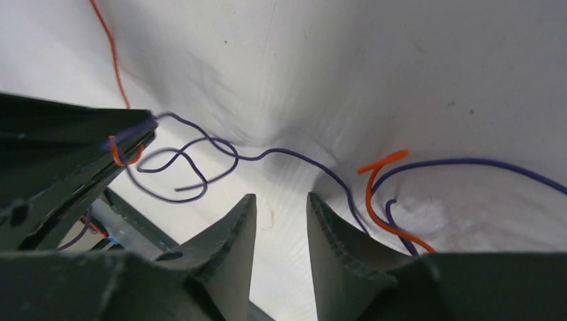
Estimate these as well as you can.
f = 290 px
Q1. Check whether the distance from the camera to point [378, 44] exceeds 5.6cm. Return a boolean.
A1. true

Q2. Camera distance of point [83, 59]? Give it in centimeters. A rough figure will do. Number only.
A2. 21

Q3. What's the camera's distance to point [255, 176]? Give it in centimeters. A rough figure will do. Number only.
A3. 17

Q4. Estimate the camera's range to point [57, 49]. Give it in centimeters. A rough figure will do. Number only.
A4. 22

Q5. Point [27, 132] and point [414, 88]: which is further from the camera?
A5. point [27, 132]

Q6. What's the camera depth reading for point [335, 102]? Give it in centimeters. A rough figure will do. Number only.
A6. 11

